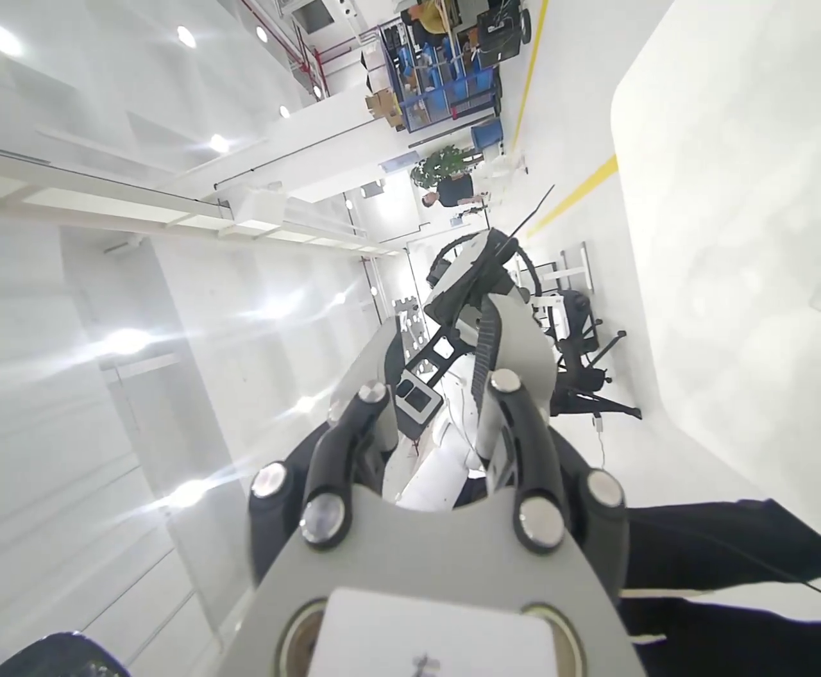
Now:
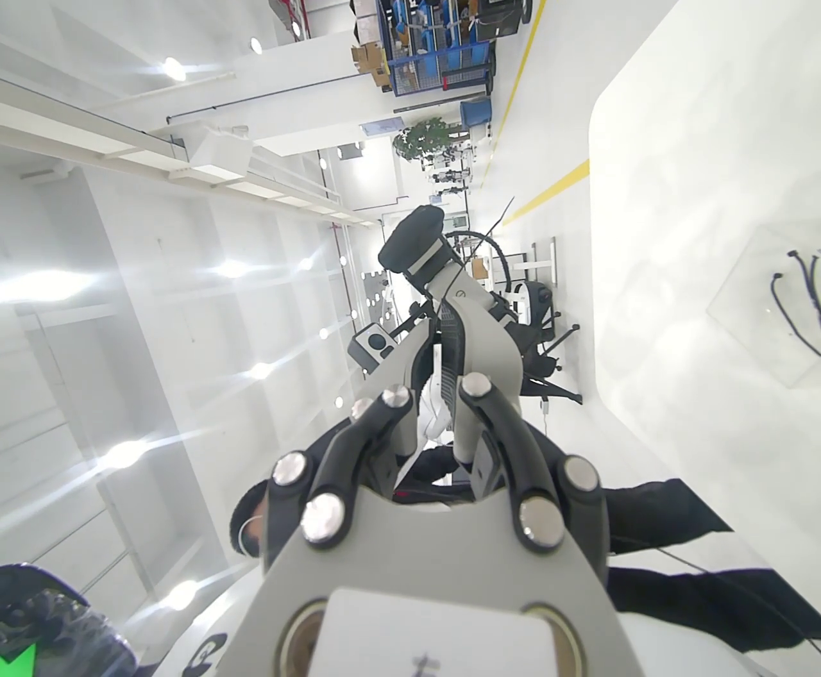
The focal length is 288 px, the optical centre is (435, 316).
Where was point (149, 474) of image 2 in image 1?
[211, 512]
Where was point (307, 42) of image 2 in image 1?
[327, 100]
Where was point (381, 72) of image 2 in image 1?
[394, 114]
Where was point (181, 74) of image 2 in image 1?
[225, 146]
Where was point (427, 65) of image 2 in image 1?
[436, 99]
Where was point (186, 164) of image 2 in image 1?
[231, 222]
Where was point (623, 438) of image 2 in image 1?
[700, 457]
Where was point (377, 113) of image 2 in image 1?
[393, 151]
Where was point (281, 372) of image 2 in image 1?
[324, 403]
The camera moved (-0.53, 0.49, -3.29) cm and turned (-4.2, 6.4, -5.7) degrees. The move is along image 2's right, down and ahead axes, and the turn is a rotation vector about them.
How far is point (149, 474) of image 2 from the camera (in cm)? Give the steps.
In image 1: (211, 512)
Lens distortion: small
Without the rotation = (211, 512) rotated by (4.2, -6.4, 5.7) degrees = (147, 475)
Parallax in x = 147 - 149 = -2 px, too small to triangulate
Depth: about 509.7 cm
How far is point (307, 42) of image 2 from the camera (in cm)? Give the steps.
In image 1: (327, 100)
Lens distortion: small
Without the rotation = (327, 100) rotated by (4.2, -6.4, 5.7) degrees = (306, 41)
Parallax in x = 306 - 307 = -1 px, too small to triangulate
Depth: about 499.5 cm
